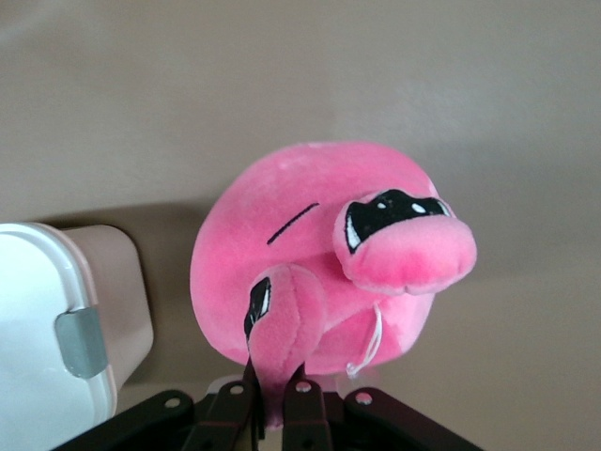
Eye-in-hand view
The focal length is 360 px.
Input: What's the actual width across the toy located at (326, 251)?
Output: 15.6 cm
